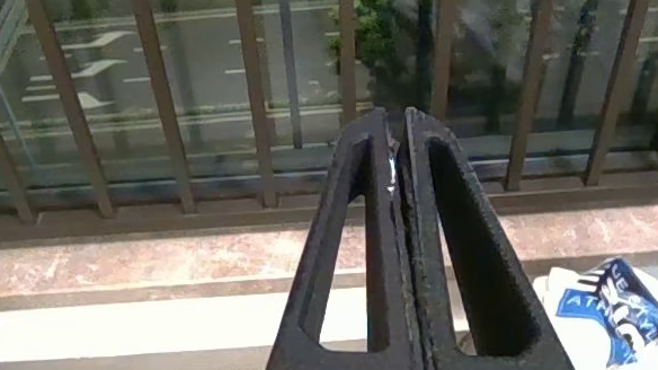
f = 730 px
Q1. Tell me how far into the scene the point at (482, 73) sits, measured from the camera. Reply in plain English.
A1. Maybe 1032 mm.

Q2. Quick check: how far is the point at (589, 117) from the point at (512, 202)? Reply in plain English.
A2. Straight line: 176 mm.

Q3. What's the spatial distance between the point at (482, 73) and the point at (125, 326)? Reply in plain English.
A3. Close to 729 mm.

Q4. The point at (186, 41) and the point at (125, 326): which of them is farther from the lens? Reply in plain English.
A4. The point at (125, 326), by depth.

Q5. Let me know the depth of the point at (512, 202). Reply in plain English.
A5. Somewhere near 1166 mm.

Q6. How far is the point at (589, 117) from me, looking through this camera? Reply in plain English.
A6. 1117 mm.

Q7. camera to the point at (343, 102) distance pls
Reply in plain English.
A7. It's roughly 1034 mm from the lens.

Q8. Length of the straight line joining the point at (178, 252) and the point at (343, 102)? Reply in plain English.
A8. Roughly 370 mm in a straight line.

